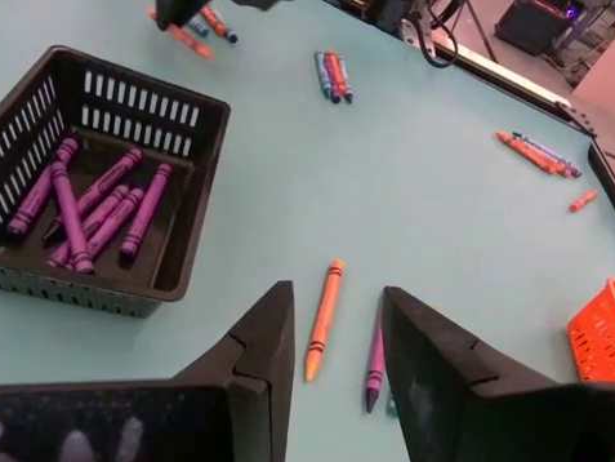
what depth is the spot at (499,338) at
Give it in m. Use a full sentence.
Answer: Seen from the camera, the spot at (499,338) lies at a depth of 0.326 m.
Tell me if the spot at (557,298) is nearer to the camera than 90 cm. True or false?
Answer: true
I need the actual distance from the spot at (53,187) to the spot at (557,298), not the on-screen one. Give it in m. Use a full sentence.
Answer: The Euclidean distance from the spot at (53,187) to the spot at (557,298) measures 0.418 m.
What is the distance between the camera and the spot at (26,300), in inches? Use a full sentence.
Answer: The camera sees the spot at (26,300) at a depth of 8.3 in.
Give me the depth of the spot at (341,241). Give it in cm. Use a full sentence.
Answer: Looking through the camera, the spot at (341,241) is about 32.3 cm away.
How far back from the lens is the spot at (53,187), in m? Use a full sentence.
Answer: The camera is separated from the spot at (53,187) by 0.249 m.
